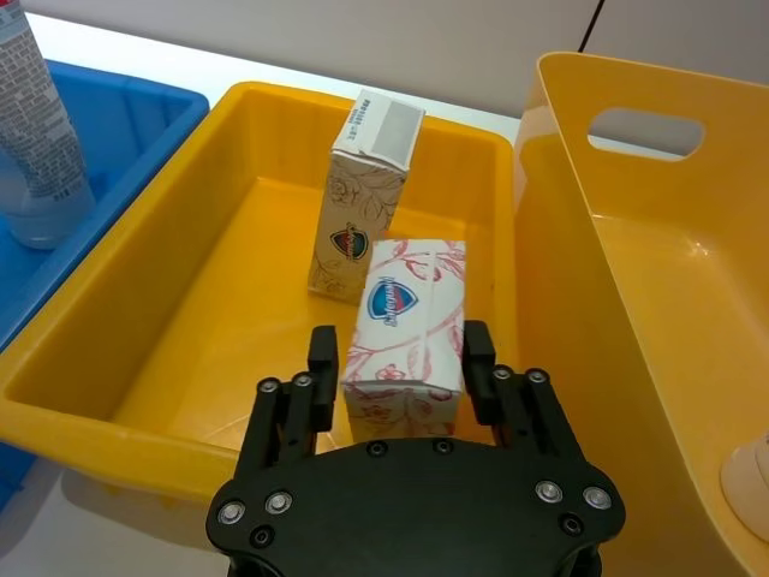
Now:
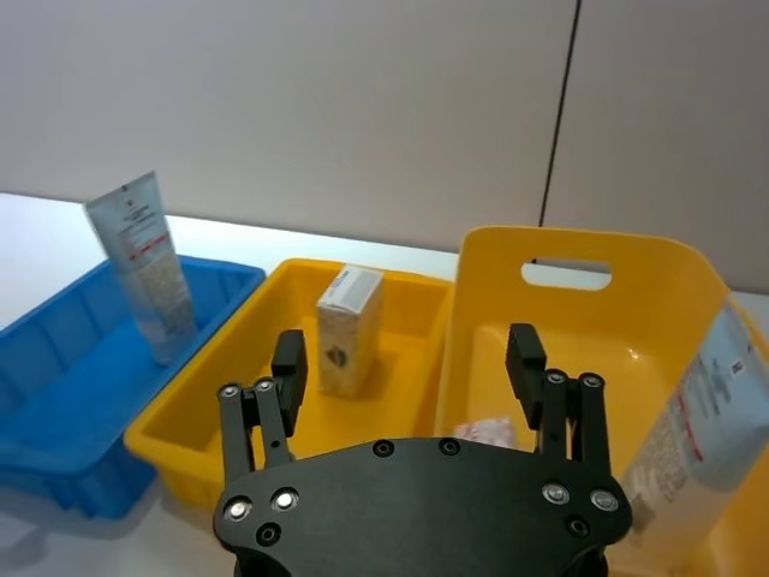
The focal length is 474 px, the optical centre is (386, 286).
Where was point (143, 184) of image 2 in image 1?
out of view
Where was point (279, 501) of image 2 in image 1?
on the gripper
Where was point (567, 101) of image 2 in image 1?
out of view
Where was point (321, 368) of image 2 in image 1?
[317, 259]
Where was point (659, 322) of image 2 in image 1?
[743, 208]
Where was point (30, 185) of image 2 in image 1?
out of view
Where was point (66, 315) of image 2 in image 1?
out of view
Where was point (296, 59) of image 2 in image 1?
out of view
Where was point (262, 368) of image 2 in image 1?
[209, 256]
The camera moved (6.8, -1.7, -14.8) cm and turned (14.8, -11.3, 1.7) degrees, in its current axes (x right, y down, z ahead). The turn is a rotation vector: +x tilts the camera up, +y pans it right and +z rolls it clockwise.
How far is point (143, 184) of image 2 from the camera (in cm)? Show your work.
In image 1: out of view, so can't triangulate
Depth ≈ 36.6 cm
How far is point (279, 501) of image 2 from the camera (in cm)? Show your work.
In image 1: it moves with the camera, so can't triangulate
Depth ≈ 10.8 cm
